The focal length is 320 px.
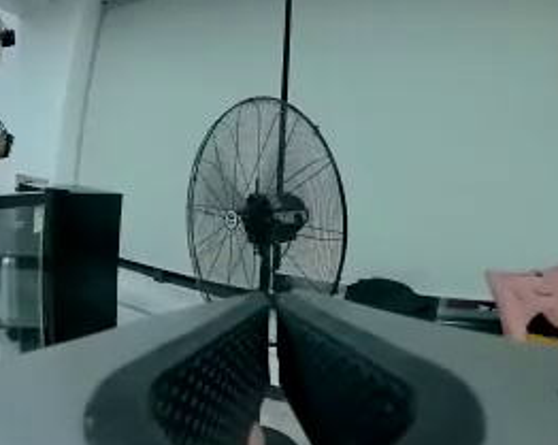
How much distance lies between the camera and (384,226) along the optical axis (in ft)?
5.525

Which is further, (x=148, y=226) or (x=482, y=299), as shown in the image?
(x=148, y=226)

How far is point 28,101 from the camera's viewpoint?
2.454m

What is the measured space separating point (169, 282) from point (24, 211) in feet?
4.545

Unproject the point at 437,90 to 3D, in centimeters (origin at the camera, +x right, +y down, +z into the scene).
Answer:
(84.3, -65.1, 148.0)

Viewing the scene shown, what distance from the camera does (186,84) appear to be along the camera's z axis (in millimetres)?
2030

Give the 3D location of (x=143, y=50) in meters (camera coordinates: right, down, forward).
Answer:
(-1.088, -1.320, 2.153)

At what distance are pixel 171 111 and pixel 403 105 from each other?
5.067 feet

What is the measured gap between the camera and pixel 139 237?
7.532 feet

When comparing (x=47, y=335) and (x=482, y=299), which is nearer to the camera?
(x=47, y=335)

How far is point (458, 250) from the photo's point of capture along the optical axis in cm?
155.8

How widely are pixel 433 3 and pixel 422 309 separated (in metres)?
1.611

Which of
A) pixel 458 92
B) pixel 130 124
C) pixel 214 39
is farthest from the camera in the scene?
pixel 130 124

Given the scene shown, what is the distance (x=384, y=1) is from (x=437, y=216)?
1242 millimetres

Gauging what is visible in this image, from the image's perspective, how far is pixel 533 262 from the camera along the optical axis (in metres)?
1.429

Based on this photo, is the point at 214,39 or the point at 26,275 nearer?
the point at 26,275

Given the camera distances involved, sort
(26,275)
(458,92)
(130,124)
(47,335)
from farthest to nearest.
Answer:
1. (130,124)
2. (458,92)
3. (47,335)
4. (26,275)

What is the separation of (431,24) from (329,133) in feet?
2.772

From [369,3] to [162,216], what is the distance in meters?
1.940

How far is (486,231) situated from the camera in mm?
1496

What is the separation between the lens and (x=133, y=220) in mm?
2308

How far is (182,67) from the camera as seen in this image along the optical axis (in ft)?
6.668

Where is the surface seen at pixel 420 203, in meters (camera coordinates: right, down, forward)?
(0.727, -0.076, 1.599)
